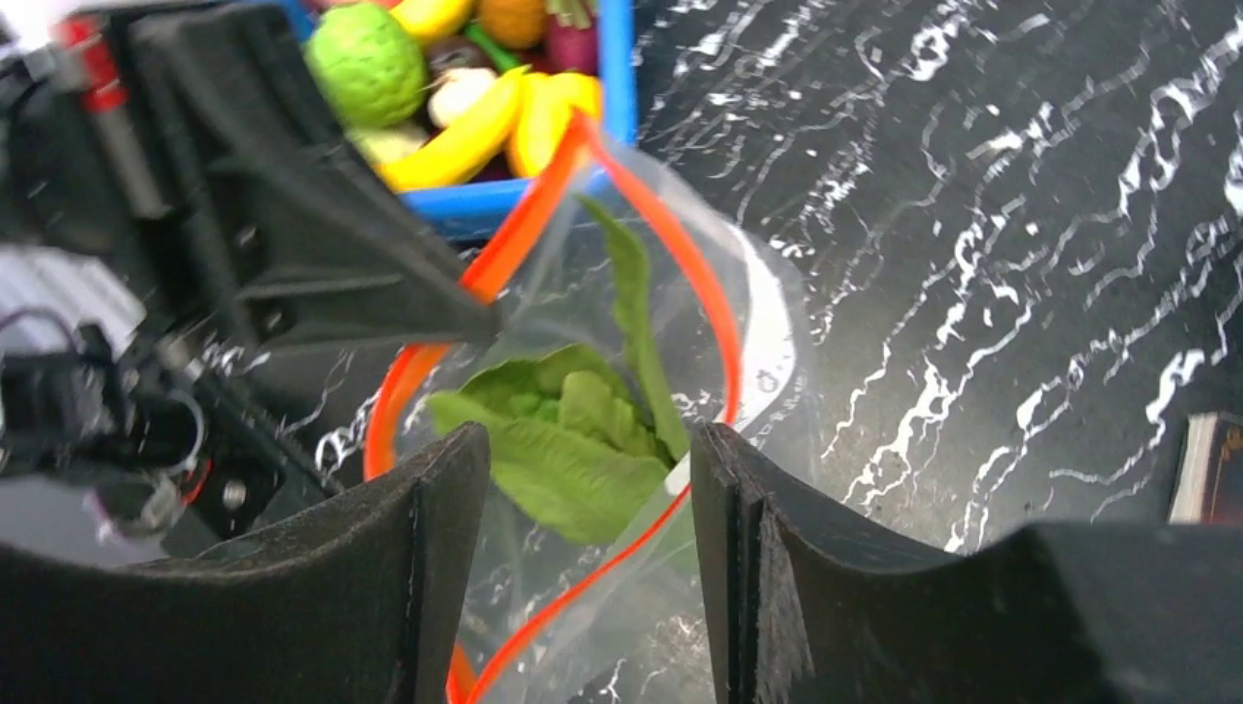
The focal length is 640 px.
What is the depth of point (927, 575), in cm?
4.6
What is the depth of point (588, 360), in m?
0.25
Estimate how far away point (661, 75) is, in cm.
49.5
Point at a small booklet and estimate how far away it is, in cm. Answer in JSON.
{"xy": [1210, 475], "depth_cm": 35.7}
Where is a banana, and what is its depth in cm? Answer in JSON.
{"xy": [463, 147], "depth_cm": 38.3}
